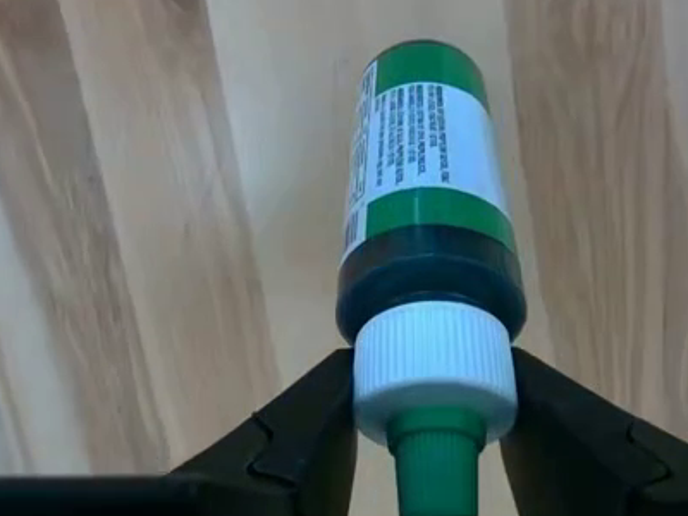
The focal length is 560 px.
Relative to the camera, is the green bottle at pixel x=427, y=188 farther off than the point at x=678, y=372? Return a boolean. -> false
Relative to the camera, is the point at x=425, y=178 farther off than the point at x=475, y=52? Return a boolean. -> false
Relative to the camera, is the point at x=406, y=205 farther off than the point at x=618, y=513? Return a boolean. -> true
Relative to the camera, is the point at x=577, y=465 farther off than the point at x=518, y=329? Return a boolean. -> false
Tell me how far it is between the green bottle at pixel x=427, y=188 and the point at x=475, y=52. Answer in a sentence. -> The distance from the green bottle at pixel x=427, y=188 to the point at x=475, y=52 is 3.5 in.
